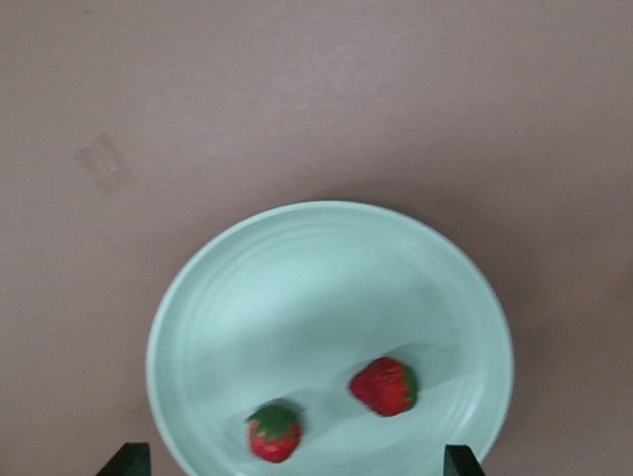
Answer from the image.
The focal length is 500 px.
Along the viewing direction, how far away is the surface at [473, 259]?
A: 27.7 centimetres
B: 12.8 centimetres
C: 18.8 centimetres

A

how far apart the surface at [296, 381] and the plate at [299, 293]
A: 43.1 centimetres
B: 10.9 centimetres
C: 21.6 centimetres
D: 5.5 centimetres

D

So how far away from us is the plate at [299, 293] in this picture?
A: 91.7 centimetres
B: 27.9 centimetres
C: 50.6 centimetres
D: 15.4 centimetres

B

Work out how far the surface at [197, 202] is from the surface at [473, 259].
A: 51.4 centimetres
B: 28.4 centimetres
C: 15.7 centimetres

C

At what distance from the camera does the surface at [487, 238] appear?
A: 41.7 centimetres
B: 18.0 centimetres
C: 11.8 centimetres
D: 27.4 centimetres

D

Distance between the surface at [568, 27] and the surface at [264, 117] please
A: 16.2 centimetres
B: 30.8 centimetres

A

